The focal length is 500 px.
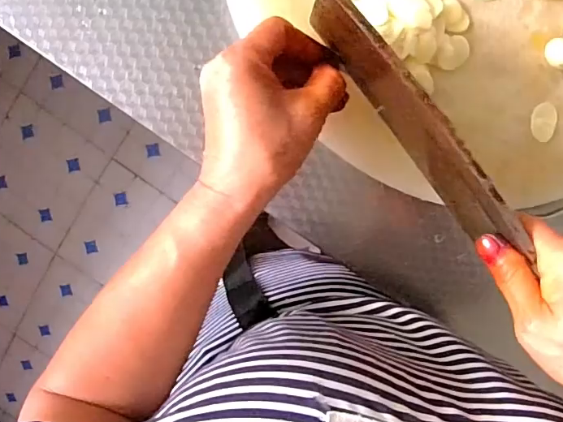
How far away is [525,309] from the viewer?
237 mm

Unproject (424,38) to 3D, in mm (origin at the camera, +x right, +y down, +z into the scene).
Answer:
(96, -120, 319)

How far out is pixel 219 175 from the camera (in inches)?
11.00

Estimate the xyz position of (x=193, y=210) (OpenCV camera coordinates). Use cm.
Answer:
(-5.0, -0.1, 28.2)

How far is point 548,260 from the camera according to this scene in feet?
0.76

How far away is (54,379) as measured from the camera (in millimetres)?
273

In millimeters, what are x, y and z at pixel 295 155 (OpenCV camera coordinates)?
(8, -31, 278)

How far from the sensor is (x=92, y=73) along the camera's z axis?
0.35 metres

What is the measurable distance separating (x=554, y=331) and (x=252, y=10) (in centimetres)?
27.4

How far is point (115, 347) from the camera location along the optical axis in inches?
10.97

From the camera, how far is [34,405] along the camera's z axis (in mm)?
266

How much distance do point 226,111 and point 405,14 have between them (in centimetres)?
14.4

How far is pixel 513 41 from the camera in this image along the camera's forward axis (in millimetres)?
340

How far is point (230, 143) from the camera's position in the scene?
0.897 ft
